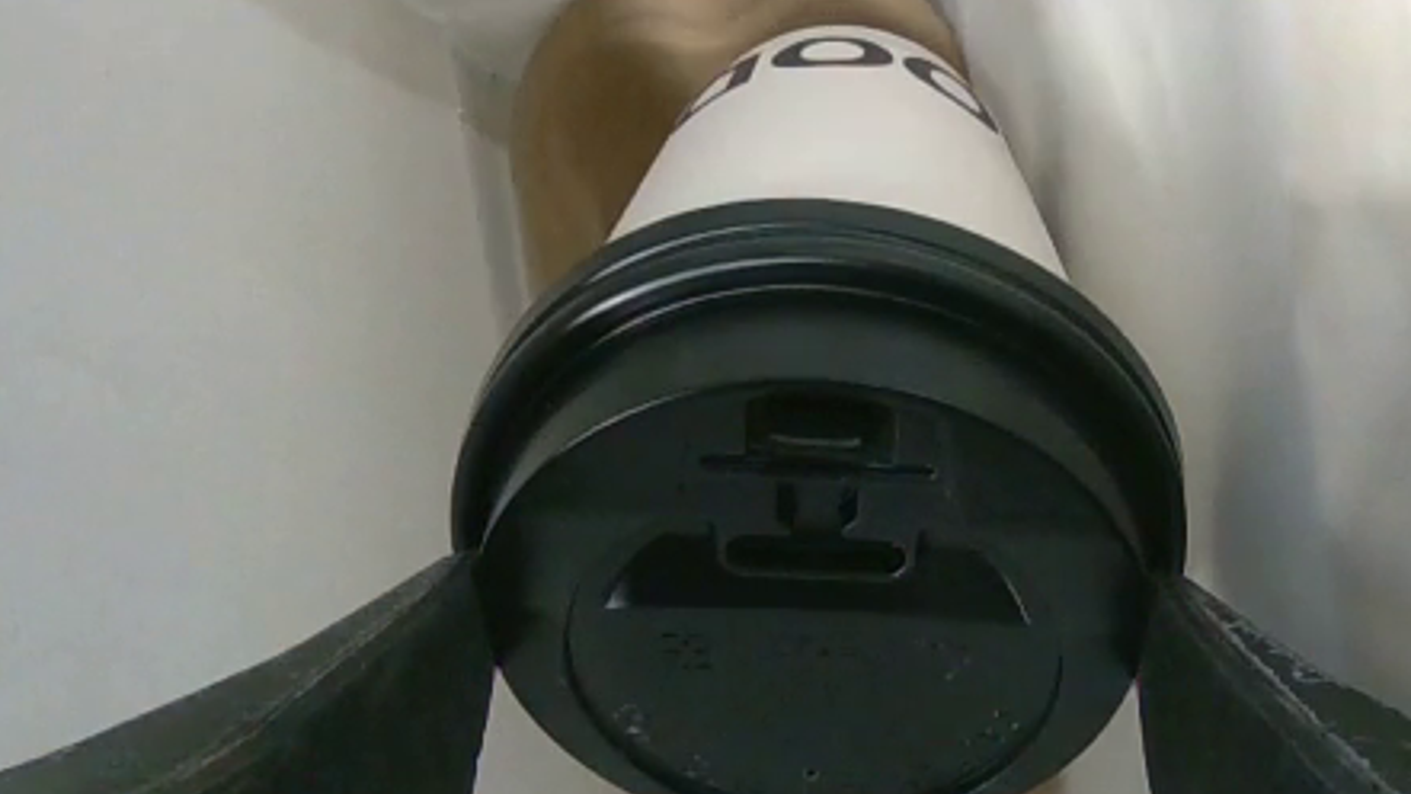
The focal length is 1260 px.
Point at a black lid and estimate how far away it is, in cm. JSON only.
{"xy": [820, 501], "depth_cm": 13.2}
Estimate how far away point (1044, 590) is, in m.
0.139
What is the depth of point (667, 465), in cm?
12.8
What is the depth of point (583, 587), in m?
0.139
